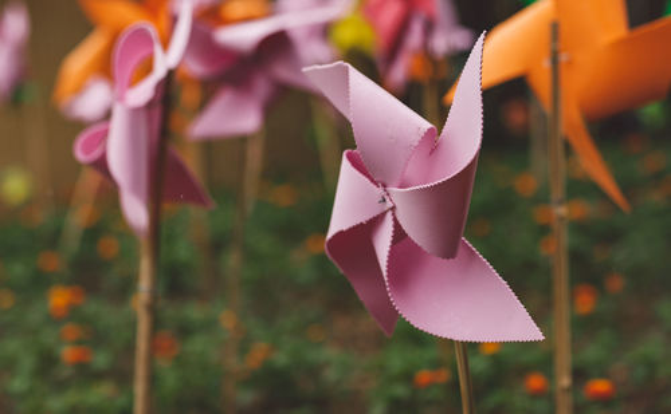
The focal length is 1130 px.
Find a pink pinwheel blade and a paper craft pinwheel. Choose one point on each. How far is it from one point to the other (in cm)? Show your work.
Pink pinwheel blade: pixel (456, 296), depth ~ 71.1 cm
Paper craft pinwheel: pixel (416, 213), depth ~ 70.1 cm
Gap in the image plane ~ 5.9 cm
Depth gap = 71.1 - 70.1 = 1.0 cm
Total distance = sqrt(gap in the image plane**2 + depth gap**2) = sqrt(5.9**2 + 1.0**2) = 6.0 cm
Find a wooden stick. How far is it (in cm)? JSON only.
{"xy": [465, 378], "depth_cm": 72.4}
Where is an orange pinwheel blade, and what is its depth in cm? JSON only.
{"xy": [592, 157], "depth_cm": 88.8}
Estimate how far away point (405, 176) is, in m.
0.727
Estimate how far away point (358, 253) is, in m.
0.769
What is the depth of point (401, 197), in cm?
70.6
